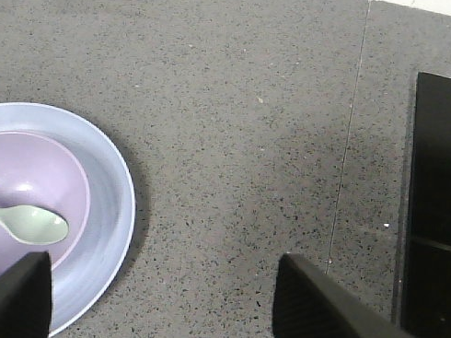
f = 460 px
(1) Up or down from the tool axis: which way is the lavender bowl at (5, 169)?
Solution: To aim directly at the lavender bowl at (5, 169), the end effector must shift, in its own frame, down.
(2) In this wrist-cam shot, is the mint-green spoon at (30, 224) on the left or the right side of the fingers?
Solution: I'm going with left.
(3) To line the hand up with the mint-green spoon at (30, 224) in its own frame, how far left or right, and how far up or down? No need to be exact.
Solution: Move the gripper 11 centimeters left and 10 centimeters down.
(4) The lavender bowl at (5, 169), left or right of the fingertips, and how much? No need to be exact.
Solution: Best guess: 14 centimeters left.
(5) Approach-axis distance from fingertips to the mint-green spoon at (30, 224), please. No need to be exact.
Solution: 23 centimeters ahead.
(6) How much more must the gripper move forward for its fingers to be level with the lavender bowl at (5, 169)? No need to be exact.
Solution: Approximately 27 centimeters.
